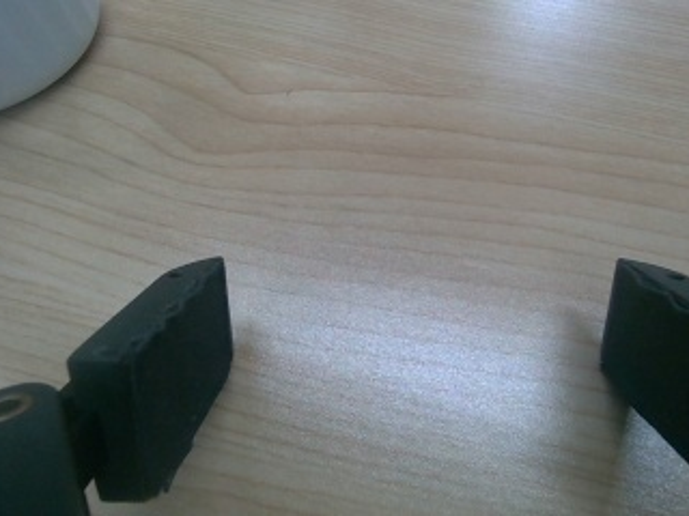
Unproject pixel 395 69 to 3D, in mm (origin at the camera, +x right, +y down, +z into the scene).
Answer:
(16, -59, 146)

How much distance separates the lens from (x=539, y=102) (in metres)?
0.14

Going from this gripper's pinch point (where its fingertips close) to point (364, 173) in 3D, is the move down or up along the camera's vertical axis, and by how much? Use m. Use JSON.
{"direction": "up", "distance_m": 0.030}

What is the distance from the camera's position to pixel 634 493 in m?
0.09

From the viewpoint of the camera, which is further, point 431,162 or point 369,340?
point 431,162

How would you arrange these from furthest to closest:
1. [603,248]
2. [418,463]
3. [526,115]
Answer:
1. [526,115]
2. [603,248]
3. [418,463]

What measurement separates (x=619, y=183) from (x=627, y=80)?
0.134ft

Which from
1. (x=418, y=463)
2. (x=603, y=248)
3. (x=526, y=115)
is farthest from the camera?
(x=526, y=115)

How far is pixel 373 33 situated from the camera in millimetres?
154

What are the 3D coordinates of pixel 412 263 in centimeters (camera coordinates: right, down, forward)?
(1.7, 0.1, 11.4)

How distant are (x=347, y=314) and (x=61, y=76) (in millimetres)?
121

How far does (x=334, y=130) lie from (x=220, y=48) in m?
0.05

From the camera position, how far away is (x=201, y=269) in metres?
0.08

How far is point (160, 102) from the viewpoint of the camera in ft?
0.47

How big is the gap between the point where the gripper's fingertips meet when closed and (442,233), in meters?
0.02

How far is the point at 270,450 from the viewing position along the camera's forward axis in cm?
9.6

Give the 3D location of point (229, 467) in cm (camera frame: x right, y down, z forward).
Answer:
(-2.3, 4.2, 9.5)

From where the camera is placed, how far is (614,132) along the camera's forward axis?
0.13 m

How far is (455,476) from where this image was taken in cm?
9.1

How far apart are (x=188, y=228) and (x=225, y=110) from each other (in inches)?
1.61

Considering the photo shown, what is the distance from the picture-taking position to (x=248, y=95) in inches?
5.65

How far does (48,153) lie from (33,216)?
0.069 ft

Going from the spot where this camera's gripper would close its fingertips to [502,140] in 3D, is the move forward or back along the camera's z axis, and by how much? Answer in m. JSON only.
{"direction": "forward", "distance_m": 0.019}

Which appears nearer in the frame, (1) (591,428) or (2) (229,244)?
(1) (591,428)

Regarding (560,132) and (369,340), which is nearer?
(369,340)

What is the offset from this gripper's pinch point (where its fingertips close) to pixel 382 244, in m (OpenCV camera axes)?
(-0.007, -0.010, 0.006)

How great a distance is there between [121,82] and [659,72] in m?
0.17
